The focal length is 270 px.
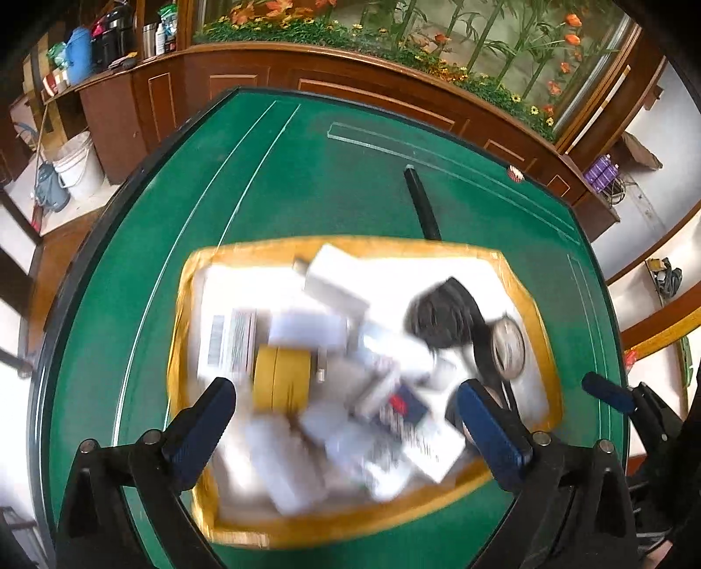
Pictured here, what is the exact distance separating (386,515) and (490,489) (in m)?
0.128

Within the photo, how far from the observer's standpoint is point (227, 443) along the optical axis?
5.96 inches

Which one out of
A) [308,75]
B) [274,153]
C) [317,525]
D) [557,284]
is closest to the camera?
[317,525]

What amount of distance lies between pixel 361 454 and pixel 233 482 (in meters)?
0.091

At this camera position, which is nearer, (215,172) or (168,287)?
(168,287)

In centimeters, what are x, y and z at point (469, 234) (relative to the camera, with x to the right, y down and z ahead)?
(15.2, -8.3, 30.4)

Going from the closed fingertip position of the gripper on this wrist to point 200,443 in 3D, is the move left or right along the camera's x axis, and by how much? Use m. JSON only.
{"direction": "left", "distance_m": 0.049}

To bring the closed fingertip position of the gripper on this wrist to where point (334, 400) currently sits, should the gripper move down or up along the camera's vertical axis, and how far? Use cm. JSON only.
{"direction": "down", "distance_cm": 3.1}

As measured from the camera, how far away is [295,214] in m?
0.254

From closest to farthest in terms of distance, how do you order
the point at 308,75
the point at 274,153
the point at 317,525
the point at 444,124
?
the point at 317,525
the point at 274,153
the point at 308,75
the point at 444,124

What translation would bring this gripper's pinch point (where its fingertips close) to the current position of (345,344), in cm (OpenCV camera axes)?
(-0.1, -0.6, 4.6)

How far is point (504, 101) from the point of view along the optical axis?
784 millimetres

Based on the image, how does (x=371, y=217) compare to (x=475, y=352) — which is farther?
(x=371, y=217)

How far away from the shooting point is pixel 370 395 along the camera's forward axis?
0.158m

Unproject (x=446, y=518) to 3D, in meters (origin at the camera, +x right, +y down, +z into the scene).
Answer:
(0.082, 0.179, 0.157)

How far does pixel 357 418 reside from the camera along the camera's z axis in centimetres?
15.4

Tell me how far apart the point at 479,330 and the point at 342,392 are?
12.4cm

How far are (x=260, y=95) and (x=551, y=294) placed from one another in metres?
0.585

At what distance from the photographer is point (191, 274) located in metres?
0.162

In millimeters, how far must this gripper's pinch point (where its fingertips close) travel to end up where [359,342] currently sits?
59

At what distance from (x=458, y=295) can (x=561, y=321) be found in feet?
0.732

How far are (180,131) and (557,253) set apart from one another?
635mm

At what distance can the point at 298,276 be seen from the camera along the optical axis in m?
0.215

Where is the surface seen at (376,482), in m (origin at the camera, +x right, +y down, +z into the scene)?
(0.018, 0.111, 0.137)

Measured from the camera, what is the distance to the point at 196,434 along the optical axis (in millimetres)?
70

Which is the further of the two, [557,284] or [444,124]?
[444,124]

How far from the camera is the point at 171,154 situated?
0.846ft
